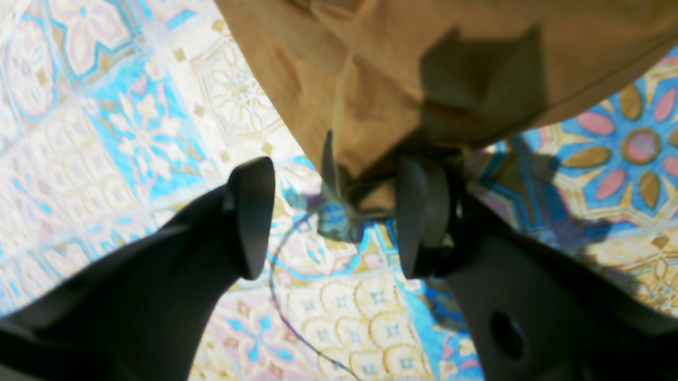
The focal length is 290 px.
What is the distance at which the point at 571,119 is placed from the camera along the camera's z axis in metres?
0.130

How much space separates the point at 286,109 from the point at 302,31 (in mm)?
43

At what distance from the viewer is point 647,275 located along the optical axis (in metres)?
0.142

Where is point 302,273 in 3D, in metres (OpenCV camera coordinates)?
(-0.031, 0.058, 0.208)

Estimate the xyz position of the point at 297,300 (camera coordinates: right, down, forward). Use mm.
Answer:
(-35, 82, 218)

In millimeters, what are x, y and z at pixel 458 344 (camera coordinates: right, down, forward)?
(75, 100, 190)

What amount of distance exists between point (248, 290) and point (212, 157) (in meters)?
0.109

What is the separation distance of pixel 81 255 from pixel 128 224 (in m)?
0.096

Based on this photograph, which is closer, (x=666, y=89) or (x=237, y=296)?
(x=666, y=89)

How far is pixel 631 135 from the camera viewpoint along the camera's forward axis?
0.412 ft

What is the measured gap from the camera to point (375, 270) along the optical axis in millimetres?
189

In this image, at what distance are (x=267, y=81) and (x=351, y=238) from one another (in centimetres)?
10.9

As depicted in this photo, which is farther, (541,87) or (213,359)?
(213,359)

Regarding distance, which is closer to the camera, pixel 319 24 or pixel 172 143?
pixel 319 24

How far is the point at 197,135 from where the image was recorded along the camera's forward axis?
19.4 centimetres

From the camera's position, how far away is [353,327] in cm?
21.0

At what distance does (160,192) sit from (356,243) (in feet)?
0.517

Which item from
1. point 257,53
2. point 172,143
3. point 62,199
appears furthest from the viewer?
point 62,199

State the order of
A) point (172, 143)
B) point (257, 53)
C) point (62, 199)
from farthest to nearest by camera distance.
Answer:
point (62, 199)
point (172, 143)
point (257, 53)

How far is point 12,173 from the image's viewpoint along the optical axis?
0.276 m

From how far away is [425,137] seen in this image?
127mm

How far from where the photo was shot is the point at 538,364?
0.058 meters
